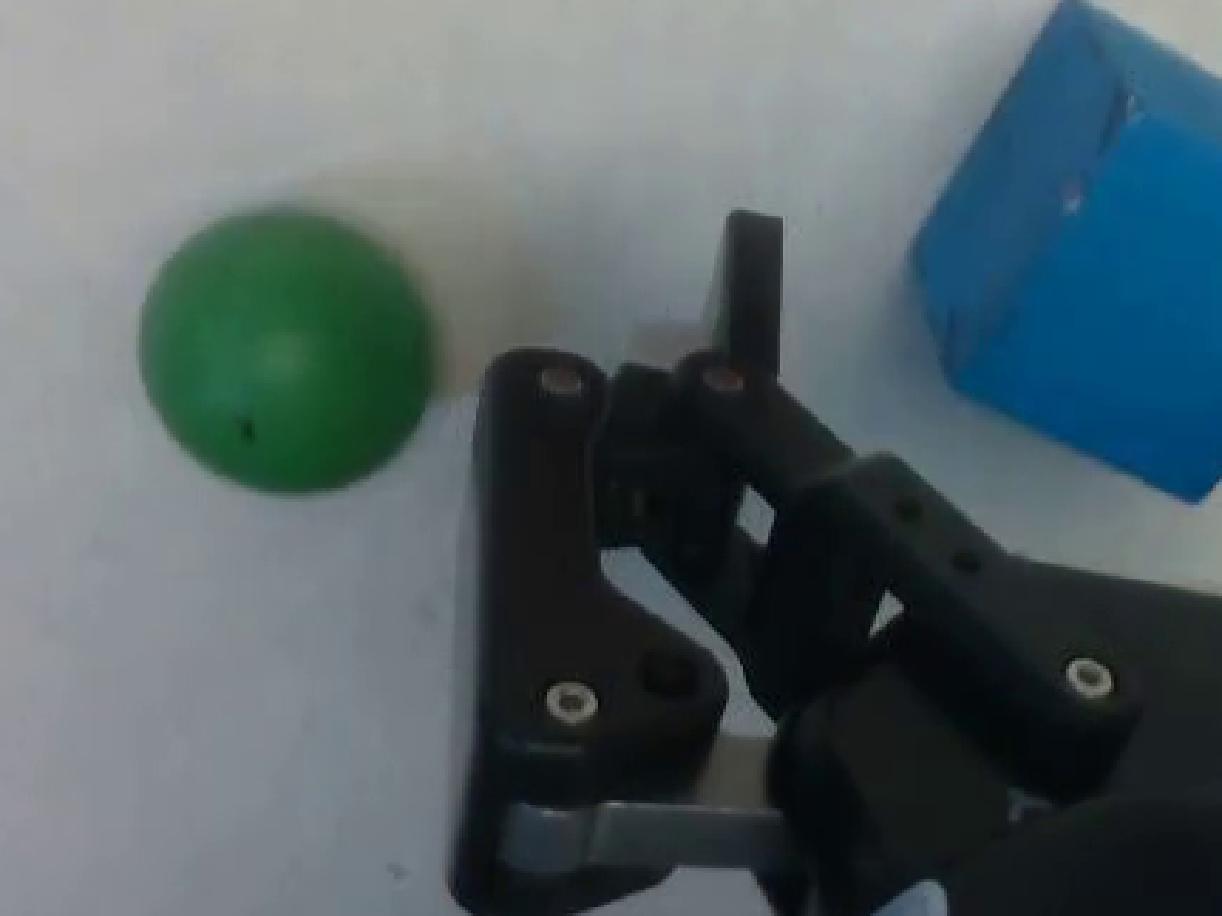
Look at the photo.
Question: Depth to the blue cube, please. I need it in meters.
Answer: 0.240

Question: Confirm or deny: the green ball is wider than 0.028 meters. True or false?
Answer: true

